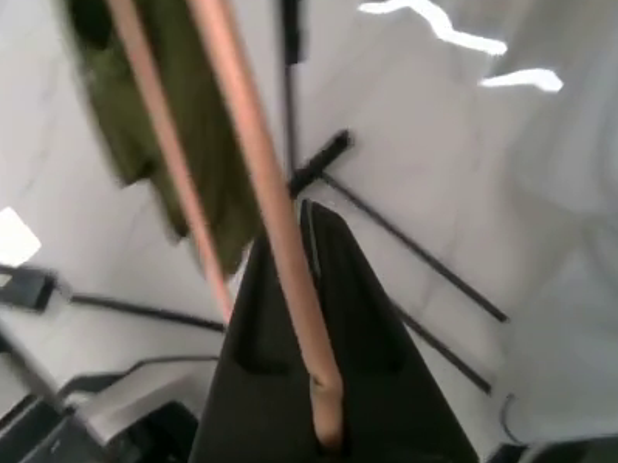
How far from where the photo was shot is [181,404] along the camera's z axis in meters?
0.83

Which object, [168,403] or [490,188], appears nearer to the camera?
[168,403]

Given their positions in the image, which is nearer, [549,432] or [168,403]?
[549,432]

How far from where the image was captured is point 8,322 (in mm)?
1103

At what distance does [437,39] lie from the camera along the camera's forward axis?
1430 millimetres

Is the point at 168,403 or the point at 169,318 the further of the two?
the point at 169,318

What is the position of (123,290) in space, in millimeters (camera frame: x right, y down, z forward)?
(-440, 138, 1147)

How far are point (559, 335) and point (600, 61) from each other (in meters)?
0.34

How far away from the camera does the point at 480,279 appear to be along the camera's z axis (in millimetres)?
1173

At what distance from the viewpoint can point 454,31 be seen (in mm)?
1394

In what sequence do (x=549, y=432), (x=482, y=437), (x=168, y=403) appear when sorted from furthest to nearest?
(x=482, y=437) → (x=168, y=403) → (x=549, y=432)

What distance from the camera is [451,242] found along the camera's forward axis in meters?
1.21

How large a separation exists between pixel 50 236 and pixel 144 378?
55.3cm

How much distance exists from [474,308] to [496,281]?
85mm

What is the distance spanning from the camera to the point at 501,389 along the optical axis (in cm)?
85.1

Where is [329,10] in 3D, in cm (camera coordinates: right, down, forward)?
(5.5, -64.6, 146.8)

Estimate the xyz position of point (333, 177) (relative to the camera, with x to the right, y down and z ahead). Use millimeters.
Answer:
(58, -137, 1271)

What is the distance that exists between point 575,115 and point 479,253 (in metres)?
0.67

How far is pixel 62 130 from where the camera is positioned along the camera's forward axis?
1.30 meters

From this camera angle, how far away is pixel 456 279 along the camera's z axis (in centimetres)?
116.9

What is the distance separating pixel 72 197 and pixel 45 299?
0.893 ft

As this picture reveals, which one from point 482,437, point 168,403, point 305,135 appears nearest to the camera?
point 168,403

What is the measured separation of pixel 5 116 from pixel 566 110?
1361 mm
